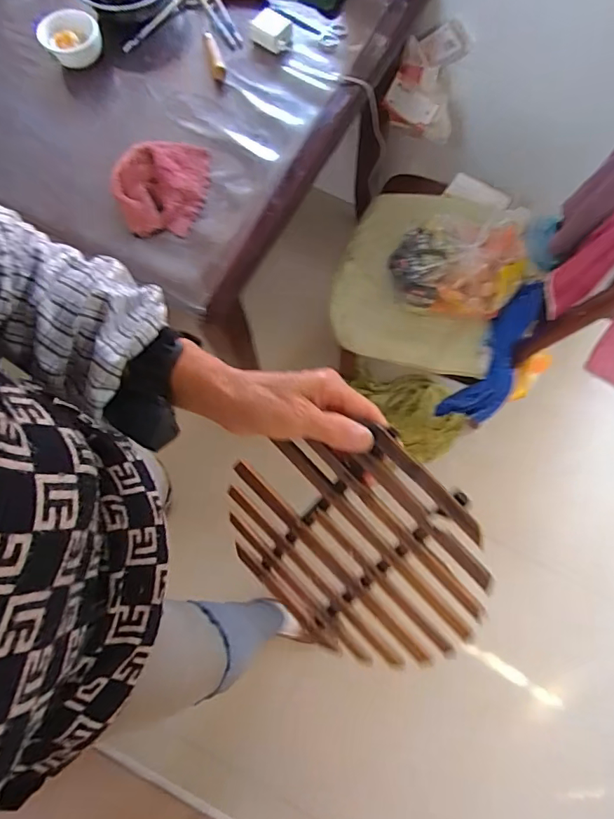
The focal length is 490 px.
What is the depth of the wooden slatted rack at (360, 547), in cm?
44.5
